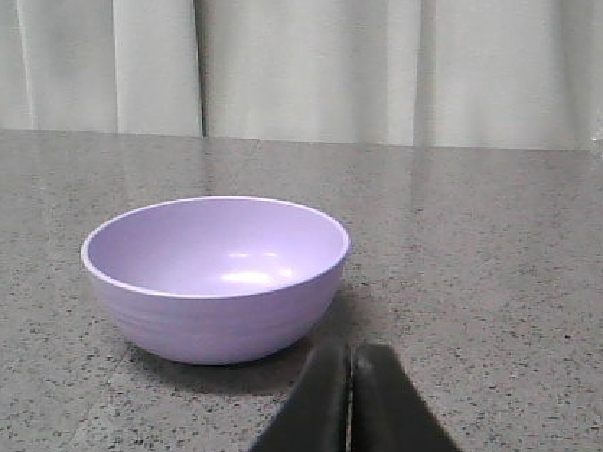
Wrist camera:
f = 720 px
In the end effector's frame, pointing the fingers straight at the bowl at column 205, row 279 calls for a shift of 8.2 cm to the left and 10.8 cm down.
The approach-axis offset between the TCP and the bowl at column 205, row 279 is 27.2 cm.
